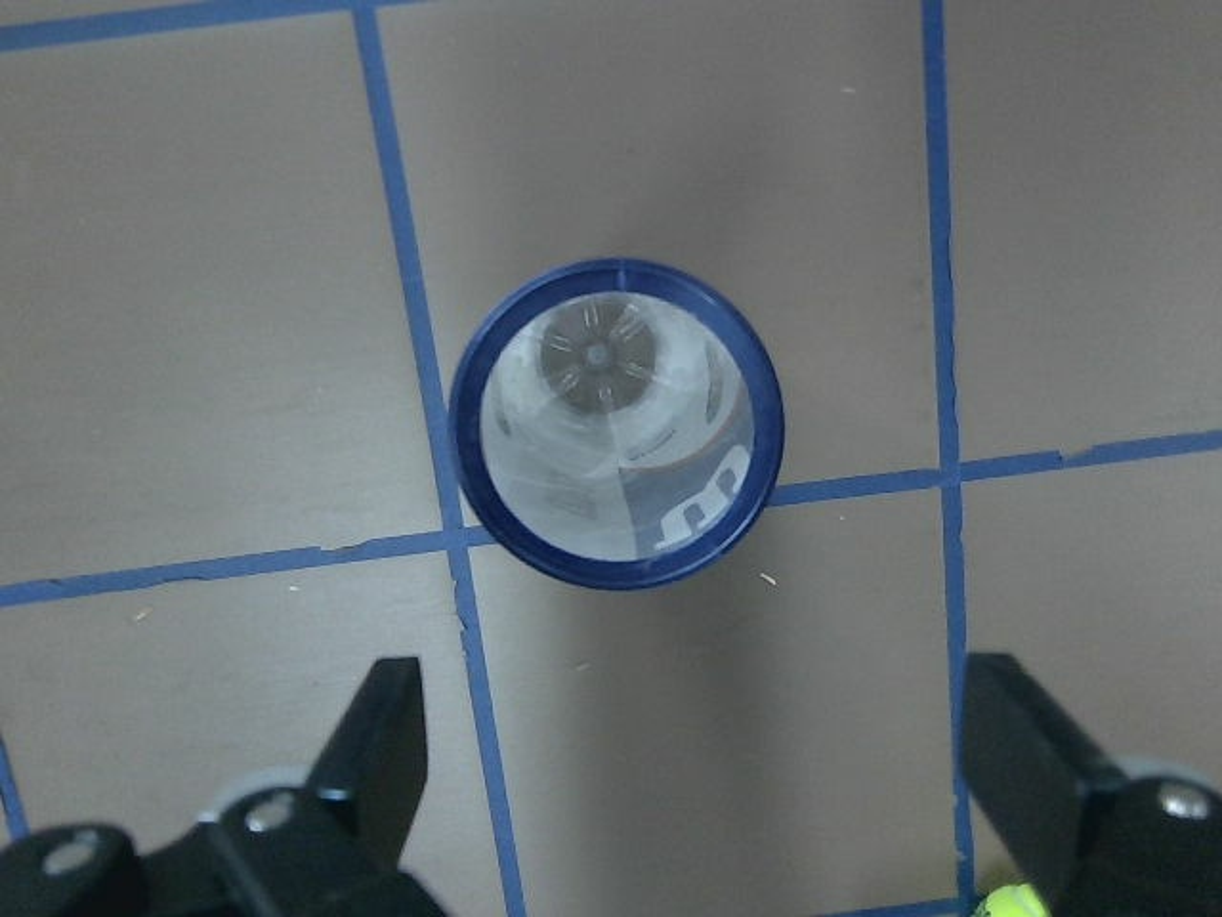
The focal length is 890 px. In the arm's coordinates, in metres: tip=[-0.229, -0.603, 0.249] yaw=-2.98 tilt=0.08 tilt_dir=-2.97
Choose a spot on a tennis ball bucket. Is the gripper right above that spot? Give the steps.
Tennis ball bucket: at (562, 392)
Where the gripper would land: (618, 429)
Gap right in the image ≈ -0.024 m
Gap up in the image ≈ 0.018 m
Image right, in the arm's axes = (cos(yaw), sin(yaw)) = (cos(-2.98), sin(-2.98)) = (-0.987, -0.161)
Image up, in the arm's axes = (-sin(yaw), cos(yaw)) = (0.161, -0.987)
Move = gap right × image right + gap up × image up = -0.024 × (-0.987, -0.161) + 0.018 × (0.161, -0.987) = (0.027, -0.014) m
Goal = tip + move = (-0.229, -0.603) + (0.027, -0.014) = (-0.202, -0.617) m
Length of the move = √(0.027² + (-0.014)²) = 0.030 m
Lined up (within 0.02 m)? 0.030 ≥ 0.02, so no
